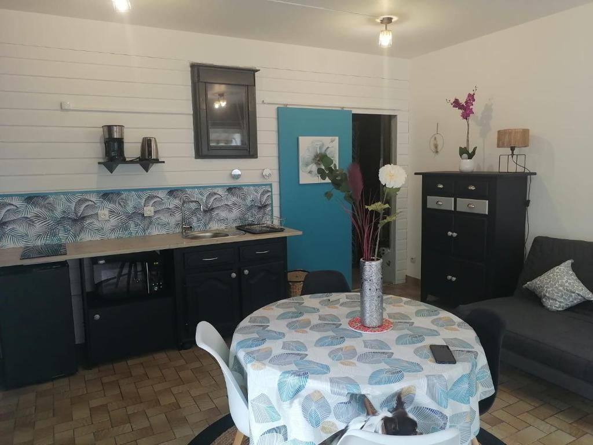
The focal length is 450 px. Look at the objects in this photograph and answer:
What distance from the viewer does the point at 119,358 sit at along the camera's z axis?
354 centimetres

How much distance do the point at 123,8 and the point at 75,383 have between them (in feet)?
8.19

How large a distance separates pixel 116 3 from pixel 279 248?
7.24 ft

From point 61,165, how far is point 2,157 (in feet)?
1.31

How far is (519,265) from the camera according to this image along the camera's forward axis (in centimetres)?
404

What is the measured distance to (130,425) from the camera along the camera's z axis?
8.70 ft

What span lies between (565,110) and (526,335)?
1.96 metres

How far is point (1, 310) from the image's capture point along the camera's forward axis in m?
2.96

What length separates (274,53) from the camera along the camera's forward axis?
443 cm

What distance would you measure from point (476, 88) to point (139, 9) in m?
3.15

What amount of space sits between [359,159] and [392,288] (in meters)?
1.74

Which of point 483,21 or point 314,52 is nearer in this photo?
point 483,21

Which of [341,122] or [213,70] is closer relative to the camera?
[213,70]

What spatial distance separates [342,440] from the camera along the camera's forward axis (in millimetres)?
1337

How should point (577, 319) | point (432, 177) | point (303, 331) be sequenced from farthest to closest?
1. point (432, 177)
2. point (577, 319)
3. point (303, 331)

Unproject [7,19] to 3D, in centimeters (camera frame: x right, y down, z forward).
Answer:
(-216, -151, 337)

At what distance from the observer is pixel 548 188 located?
153 inches

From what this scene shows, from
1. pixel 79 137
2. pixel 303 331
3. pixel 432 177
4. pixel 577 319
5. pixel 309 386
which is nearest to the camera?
pixel 309 386

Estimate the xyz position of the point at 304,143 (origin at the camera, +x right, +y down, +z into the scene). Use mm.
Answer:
(80, -812, 4645)

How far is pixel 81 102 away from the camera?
3.65m

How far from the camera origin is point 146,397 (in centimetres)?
298

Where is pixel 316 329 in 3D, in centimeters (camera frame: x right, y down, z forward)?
(9, 50, 210)
